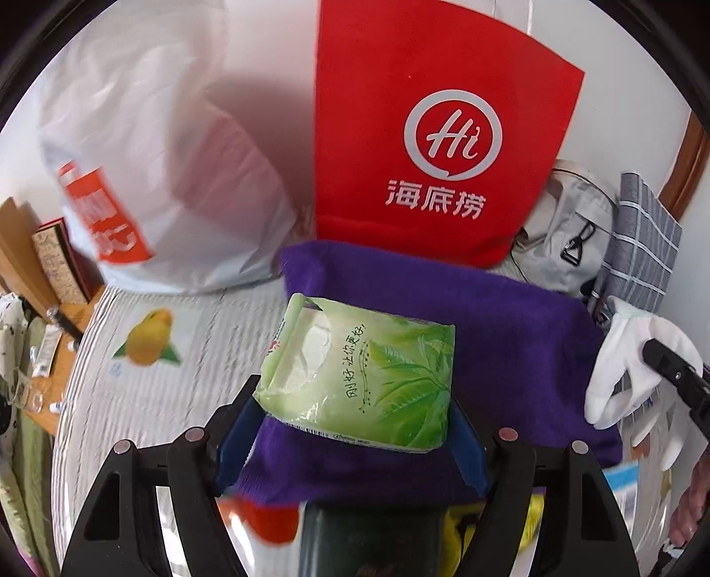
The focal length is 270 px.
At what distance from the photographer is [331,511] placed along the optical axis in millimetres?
113

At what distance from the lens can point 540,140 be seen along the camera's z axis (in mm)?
163

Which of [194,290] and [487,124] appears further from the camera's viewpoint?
[194,290]

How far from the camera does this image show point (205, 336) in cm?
22.6

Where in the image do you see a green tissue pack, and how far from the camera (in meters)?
[358, 372], 0.097 meters

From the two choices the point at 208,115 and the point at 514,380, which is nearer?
the point at 208,115

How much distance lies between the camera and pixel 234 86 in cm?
21.5

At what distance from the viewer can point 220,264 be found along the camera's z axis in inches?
8.59

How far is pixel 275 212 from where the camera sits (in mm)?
239

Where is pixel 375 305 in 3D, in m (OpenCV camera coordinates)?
(0.022, -0.003, 0.245)

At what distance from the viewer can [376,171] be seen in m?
0.213

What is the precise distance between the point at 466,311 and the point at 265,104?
0.319m

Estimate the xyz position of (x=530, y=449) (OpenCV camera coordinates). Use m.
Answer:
(0.054, 0.043, 0.061)

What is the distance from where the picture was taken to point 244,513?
0.485ft

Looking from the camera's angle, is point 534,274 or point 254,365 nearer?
point 254,365

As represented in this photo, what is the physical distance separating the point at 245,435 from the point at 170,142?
0.509 feet

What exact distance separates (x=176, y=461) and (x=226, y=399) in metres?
0.154

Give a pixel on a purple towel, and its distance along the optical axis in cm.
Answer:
[510, 337], 24.7 cm

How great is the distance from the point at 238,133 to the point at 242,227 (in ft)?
0.257
